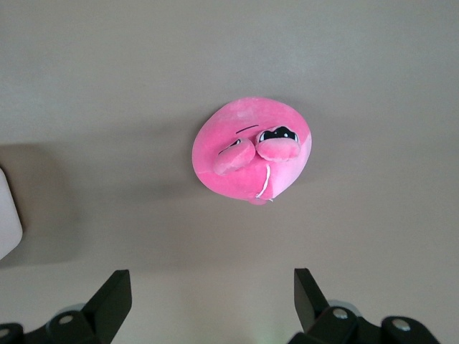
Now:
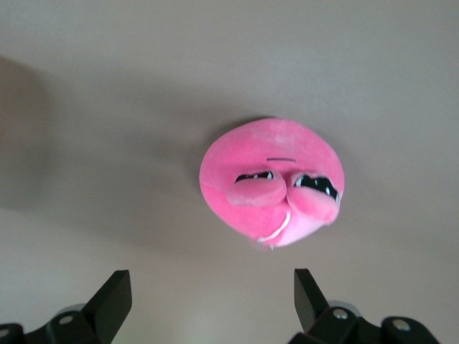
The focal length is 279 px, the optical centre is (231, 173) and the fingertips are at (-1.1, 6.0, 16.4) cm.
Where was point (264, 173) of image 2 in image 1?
[234, 142]
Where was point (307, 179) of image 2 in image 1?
[268, 133]
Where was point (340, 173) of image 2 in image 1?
[300, 121]
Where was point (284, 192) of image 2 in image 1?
[252, 149]
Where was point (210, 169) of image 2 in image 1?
[198, 159]
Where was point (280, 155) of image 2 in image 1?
[244, 125]
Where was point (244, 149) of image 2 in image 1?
[216, 133]
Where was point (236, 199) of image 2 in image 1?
[220, 168]
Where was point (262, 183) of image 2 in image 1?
[233, 148]
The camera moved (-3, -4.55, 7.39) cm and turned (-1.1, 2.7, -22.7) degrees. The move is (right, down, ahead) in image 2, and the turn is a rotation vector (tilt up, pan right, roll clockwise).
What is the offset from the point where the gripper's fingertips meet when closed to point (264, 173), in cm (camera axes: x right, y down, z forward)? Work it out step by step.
Match in image 1: (234, 142)
Lens distortion: small
Corrected for the turn = (234, 142) rotated by (1.1, -2.7, 22.7) degrees = (234, 138)
Shift in y = 138 - 173 = -35 px
Pixels from centre = 138 - 173 = -35 px
Depth = (focal length * move down - pixels from centre * move ahead) / shift = (279 * (-4.55) - (-35) * 7.39) / (-35) = (-1269.45 - (-258.65)) / (-35) = -1010.8 / (-35) = 28.9 cm
Right of the camera = (x - centre x) * depth / focal length = (264 - 231) * 28.9 / 279 = 3.4 cm
Down from the camera = (y - centre y) * depth / focal length = (173 - 173) * 28.9 / 279 = 0.0 cm
From the fingertips = (right, down, depth) - fingertips = (3.4, 0.0, 28.9) - (-1.1, 6.0, 16.4) = (4.5, -6.0, 12.5) cm
Is that point where the fingertips would close? no
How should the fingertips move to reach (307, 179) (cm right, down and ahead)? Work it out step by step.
Match in image 1: (268, 133)
Lens distortion: small
Corrected for the turn = (268, 133) rotated by (1.1, -2.7, 22.7) degrees = (269, 143)
Shift in x = 269 - 307 = -38 px
Pixels from centre = 269 - 231 = 38 px
Depth = (focal length * move right - pixels from centre * move ahead) / shift = (279 * (-3) - 38 * 7.39) / (-38) = (-837 - 280.82) / (-38) = -1117.82 / (-38) = 29.4 cm
Right of the camera = (x - centre x) * depth / focal length = (307 - 231) * 29.4 / 279 = 8.0 cm
Down from the camera = (y - centre y) * depth / focal length = (179 - 173) * 29.4 / 279 = 0.6 cm
From the fingertips = (right, down, depth) - fingertips = (8.0, 0.6, 29.4) - (-1.1, 6.0, 16.4) = (9.1, -5.4, 13.0) cm
Is that point where the fingertips would close? no
